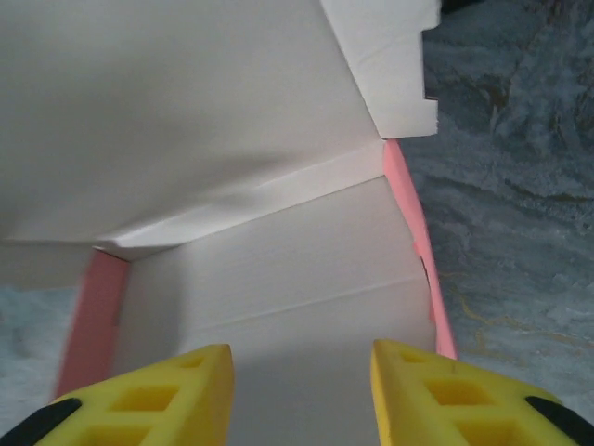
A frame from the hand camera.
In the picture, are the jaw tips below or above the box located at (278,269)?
Below
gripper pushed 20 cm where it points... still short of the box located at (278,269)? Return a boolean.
False
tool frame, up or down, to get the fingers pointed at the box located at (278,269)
Down
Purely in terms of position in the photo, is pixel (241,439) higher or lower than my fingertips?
Lower
